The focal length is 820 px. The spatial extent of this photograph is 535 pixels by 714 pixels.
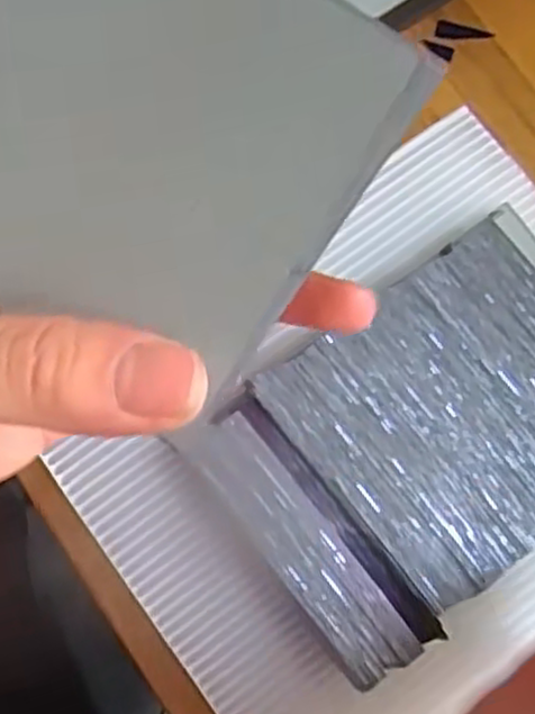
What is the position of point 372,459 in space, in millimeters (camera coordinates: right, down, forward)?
(28, 27, 219)

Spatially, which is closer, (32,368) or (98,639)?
(32,368)

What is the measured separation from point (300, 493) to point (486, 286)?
0.252 feet

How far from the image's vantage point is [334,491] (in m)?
0.216

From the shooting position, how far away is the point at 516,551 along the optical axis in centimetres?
21.6

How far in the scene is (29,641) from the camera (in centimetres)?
44.9

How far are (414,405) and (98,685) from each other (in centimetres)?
30.2

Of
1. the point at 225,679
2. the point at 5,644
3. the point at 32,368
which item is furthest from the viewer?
the point at 5,644

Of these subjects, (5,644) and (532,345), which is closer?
(532,345)

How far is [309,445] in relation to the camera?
0.720 ft

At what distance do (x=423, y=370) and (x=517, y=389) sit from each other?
26 mm

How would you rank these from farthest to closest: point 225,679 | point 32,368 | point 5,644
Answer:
point 5,644 → point 225,679 → point 32,368

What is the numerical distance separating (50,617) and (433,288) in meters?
0.325

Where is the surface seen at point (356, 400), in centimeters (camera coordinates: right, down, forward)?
(2.4, 1.2, 22.1)

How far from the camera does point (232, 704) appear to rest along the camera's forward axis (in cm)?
21.4

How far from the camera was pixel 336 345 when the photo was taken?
223 millimetres

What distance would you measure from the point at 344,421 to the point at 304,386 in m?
0.014

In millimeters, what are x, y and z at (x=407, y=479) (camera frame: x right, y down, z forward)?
(37, 33, 218)

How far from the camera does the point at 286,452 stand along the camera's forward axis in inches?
8.59

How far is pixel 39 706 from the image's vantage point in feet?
1.426

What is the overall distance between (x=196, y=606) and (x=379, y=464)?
0.061 m

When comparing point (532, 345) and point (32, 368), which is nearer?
point (32, 368)

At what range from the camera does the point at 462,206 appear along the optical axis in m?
0.238
